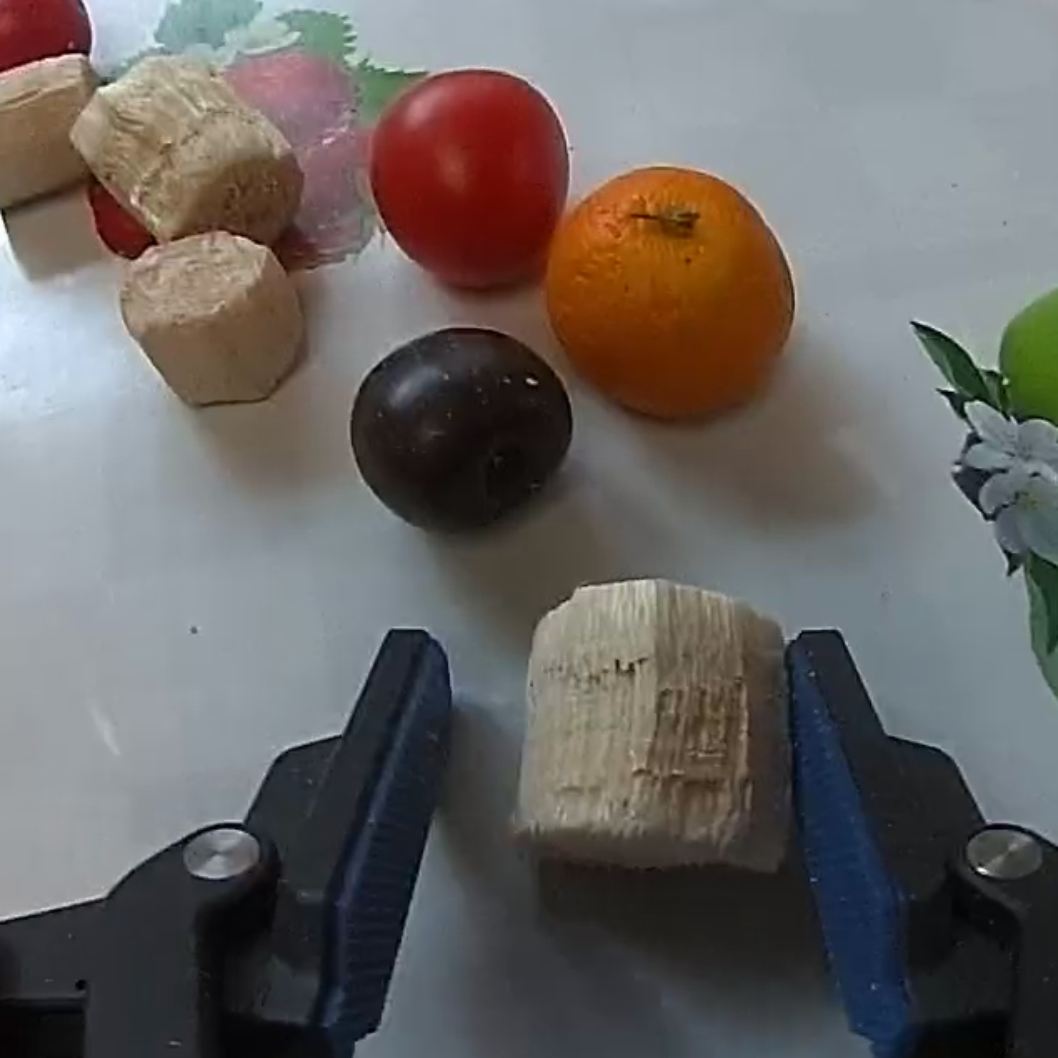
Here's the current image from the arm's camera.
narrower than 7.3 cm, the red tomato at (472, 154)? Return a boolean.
true
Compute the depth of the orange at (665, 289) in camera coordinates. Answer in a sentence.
The z-distance from the camera to the orange at (665, 289) is 13.2 cm.
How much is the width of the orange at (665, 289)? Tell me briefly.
The orange at (665, 289) has a width of 3.2 cm.
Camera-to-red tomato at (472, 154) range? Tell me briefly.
The red tomato at (472, 154) sits 14.7 cm from the camera.
